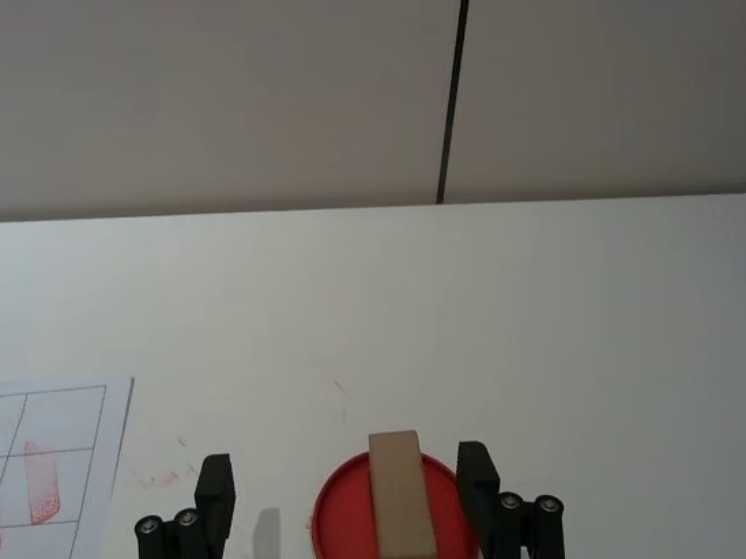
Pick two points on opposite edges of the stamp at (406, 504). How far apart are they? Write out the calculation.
True size ≈ 1.9 cm
Edges: (374, 508), (427, 502)
Size in the image = √((427 - 374)² + (508 - 502)²) = 53 px
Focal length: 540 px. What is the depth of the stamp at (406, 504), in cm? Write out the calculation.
Distance from the camera = focal length × true size / size in the image = 540 × 1.9 / 53 = 19.4 cm
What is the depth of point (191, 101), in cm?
29.4
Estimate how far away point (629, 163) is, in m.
0.320
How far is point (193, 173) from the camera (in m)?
0.330
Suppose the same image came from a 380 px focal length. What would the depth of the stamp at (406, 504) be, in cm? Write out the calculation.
Distance from the camera = focal length × true size / size in the image = 380 × 1.9 / 53 = 13.6 cm
